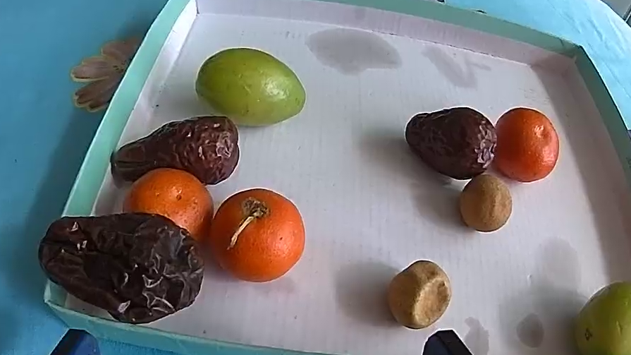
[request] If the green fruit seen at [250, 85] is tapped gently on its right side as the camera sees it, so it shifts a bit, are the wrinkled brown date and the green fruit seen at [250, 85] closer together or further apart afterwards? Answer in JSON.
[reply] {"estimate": "closer together"}
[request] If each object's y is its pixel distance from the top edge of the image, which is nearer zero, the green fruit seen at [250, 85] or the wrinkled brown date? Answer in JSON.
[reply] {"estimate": "the green fruit"}
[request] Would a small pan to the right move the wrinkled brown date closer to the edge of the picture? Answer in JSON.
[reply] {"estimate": "yes"}
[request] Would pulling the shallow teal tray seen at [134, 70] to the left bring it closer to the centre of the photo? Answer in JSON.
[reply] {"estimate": "no"}
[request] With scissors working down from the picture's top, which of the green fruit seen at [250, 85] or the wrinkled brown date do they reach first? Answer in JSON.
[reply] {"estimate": "the green fruit"}
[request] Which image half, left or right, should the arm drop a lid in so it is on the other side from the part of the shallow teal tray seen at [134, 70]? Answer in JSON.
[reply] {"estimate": "right"}
